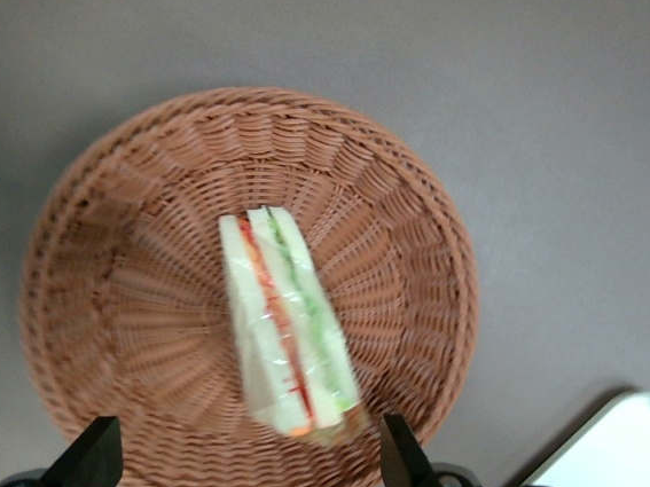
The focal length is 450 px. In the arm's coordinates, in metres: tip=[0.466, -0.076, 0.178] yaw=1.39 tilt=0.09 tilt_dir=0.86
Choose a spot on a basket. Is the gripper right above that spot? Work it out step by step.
Basket: at (120, 305)
Going straight down, the gripper lands at: (272, 341)
Error right in the picture ≈ -0.106 m
Error up in the picture ≈ 0.000 m
Picture right, in the arm's axes = (cos(yaw), sin(yaw)) = (cos(1.39), sin(1.39)) = (0.180, 0.984)
Picture up, in the arm's axes = (-sin(yaw), cos(yaw)) = (-0.984, 0.180)
Move = error right × picture right + error up × picture up = -0.106 × (0.180, 0.984) + 0.000 × (-0.984, 0.180) = (-0.019, -0.104) m
Target = tip + move = (0.466, -0.076) + (-0.019, -0.104) = (0.447, -0.180) m
Length of the move = √((-0.019)² + (-0.104)²) = 0.106 m
Lined up (within 0.02 m)? 0.106 ≥ 0.02, so no
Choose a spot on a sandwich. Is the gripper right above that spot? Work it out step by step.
Sandwich: at (284, 324)
Going straight down, the gripper lands at: (272, 341)
Error right in the picture ≈ 0.007 m
Error up in the picture ≈ 0.006 m
Picture right, in the arm's axes = (cos(yaw), sin(yaw)) = (cos(1.39), sin(1.39)) = (0.180, 0.984)
Picture up, in the arm's axes = (-sin(yaw), cos(yaw)) = (-0.984, 0.180)
Move = error right × picture right + error up × picture up = 0.007 × (0.180, 0.984) + 0.006 × (-0.984, 0.180) = (-0.005, 0.008) m
Target = tip + move = (0.466, -0.076) + (-0.005, 0.008) = (0.461, -0.068) m
Length of the move = √((-0.005)² + 0.008²) = 0.009 m
Lined up (within 0.02 m)? 0.009 < 0.02, so yes
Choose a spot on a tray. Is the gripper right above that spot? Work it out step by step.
Tray: at (615, 471)
Going straight down, the gripper lands at: (272, 341)
Error right in the picture ≈ 0.306 m
Error up in the picture ≈ -0.176 m
Picture right, in the arm's axes = (cos(yaw), sin(yaw)) = (cos(1.39), sin(1.39)) = (0.180, 0.984)
Picture up, in the arm's axes = (-sin(yaw), cos(yaw)) = (-0.984, 0.180)
Move = error right × picture right + error up × picture up = 0.306 × (0.180, 0.984) + (-0.176) × (-0.984, 0.180) = (0.228, 0.269) m
Target = tip + move = (0.466, -0.076) + (0.228, 0.269) = (0.694, 0.193) m
Length of the move = √(0.228² + 0.269²) = 0.353 m
Lined up (within 0.02 m)? 0.353 ≥ 0.02, so no
